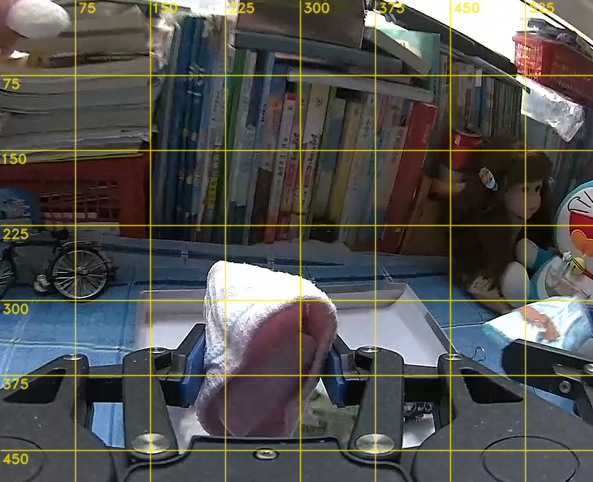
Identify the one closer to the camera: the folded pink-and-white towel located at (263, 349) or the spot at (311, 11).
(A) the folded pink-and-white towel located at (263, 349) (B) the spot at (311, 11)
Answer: (A)
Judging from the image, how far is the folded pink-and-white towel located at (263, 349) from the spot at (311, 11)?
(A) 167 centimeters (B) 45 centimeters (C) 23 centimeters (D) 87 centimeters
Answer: (B)
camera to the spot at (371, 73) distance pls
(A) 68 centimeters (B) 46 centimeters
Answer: (B)
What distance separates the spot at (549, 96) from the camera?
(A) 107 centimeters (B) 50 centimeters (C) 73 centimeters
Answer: (B)
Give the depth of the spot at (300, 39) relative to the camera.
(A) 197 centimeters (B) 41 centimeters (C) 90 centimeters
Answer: (B)
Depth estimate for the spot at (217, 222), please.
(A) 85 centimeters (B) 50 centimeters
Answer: (B)
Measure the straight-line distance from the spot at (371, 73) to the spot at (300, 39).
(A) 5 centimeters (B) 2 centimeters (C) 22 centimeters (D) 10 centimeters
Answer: (D)
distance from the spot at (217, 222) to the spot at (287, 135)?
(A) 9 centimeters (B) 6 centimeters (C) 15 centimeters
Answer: (C)
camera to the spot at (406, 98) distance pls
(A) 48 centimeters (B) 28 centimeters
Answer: (A)
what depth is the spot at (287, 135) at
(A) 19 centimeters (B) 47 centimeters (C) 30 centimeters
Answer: (B)
